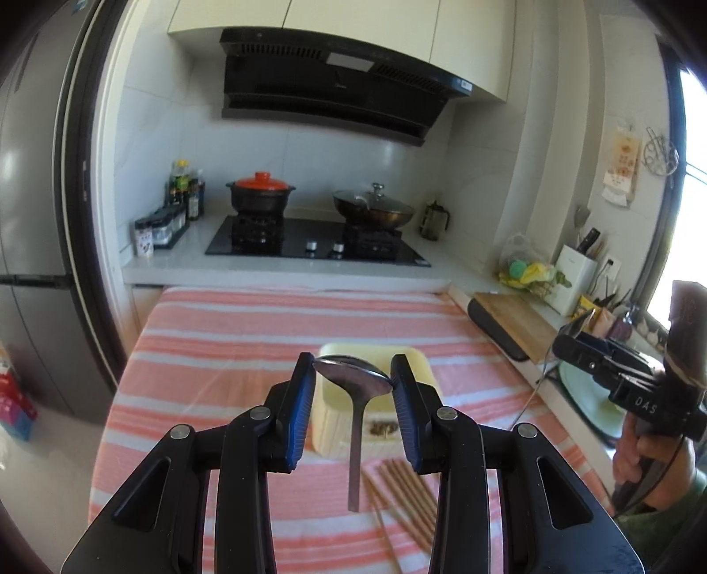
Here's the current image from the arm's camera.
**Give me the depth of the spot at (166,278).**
about 61.5 cm

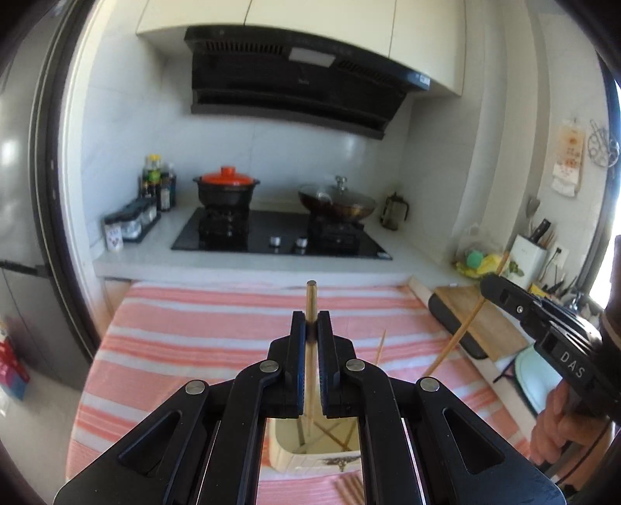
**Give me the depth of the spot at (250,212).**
about 101.5 cm

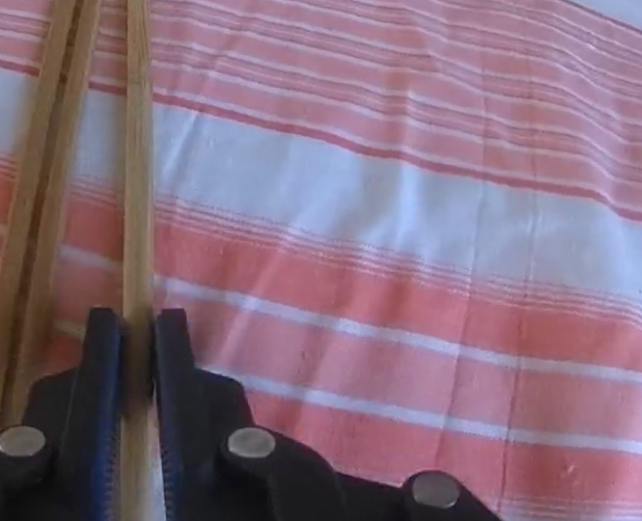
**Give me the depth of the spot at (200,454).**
about 7.8 cm

